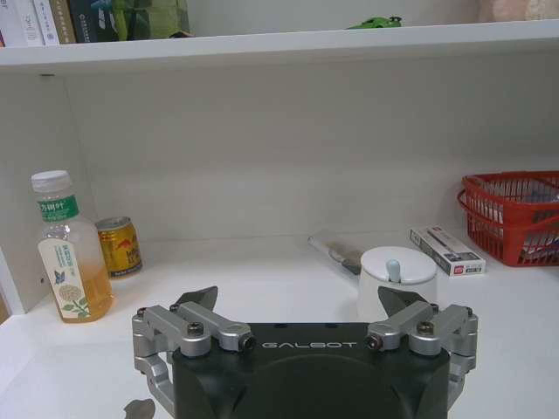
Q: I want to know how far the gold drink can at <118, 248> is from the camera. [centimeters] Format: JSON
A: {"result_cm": 55.9}
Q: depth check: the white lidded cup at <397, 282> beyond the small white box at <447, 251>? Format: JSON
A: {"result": false}
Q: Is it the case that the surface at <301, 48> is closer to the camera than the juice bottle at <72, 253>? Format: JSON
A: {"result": true}
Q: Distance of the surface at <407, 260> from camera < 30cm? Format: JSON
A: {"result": false}
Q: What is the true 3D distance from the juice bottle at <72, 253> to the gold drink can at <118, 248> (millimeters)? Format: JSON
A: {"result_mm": 126}
